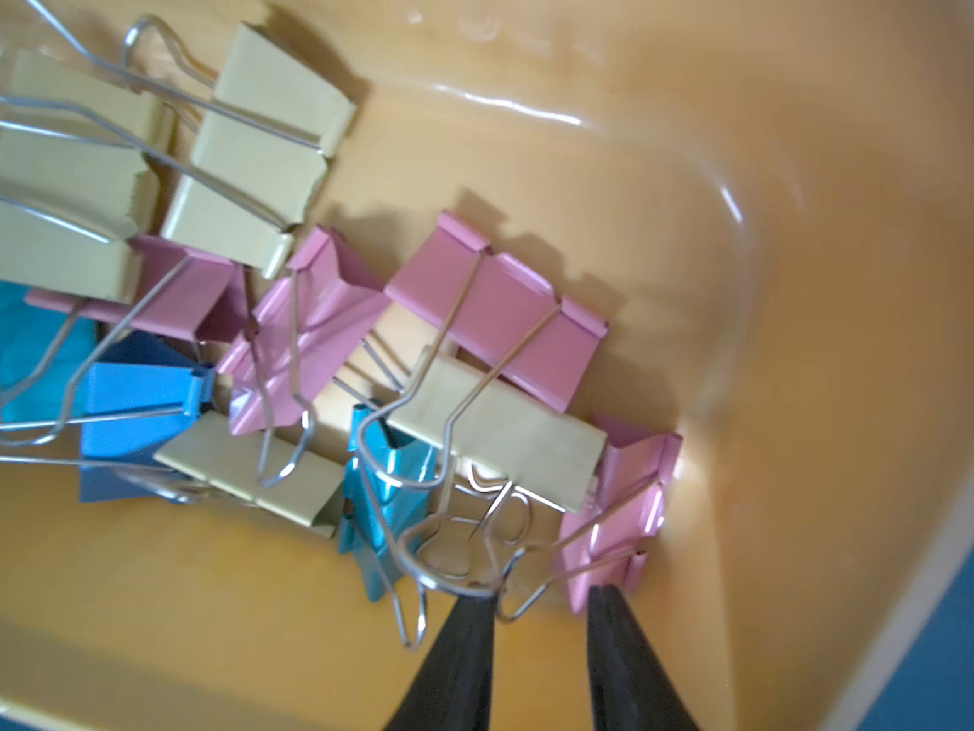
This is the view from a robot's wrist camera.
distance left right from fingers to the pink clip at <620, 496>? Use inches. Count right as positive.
+0.9
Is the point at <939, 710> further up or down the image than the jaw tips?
down
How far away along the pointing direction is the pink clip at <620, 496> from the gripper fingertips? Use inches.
1.1
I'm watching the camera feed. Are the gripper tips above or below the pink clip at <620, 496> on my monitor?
below
